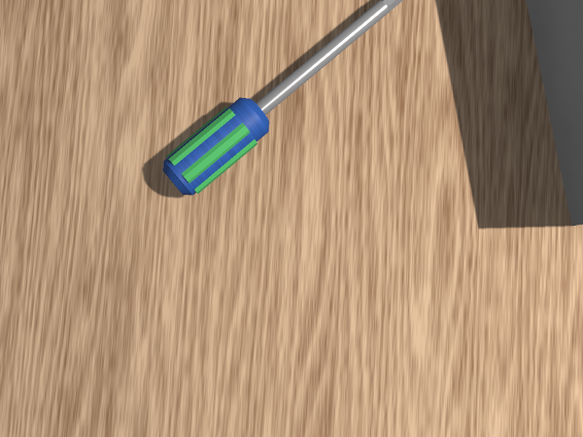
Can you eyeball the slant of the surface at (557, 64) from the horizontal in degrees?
approximately 90 deg
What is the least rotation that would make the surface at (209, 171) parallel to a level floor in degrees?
approximately 53 deg
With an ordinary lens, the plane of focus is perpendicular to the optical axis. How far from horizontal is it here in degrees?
approximately 6 deg
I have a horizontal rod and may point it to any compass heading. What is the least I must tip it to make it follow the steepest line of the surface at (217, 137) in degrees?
approximately 8 deg
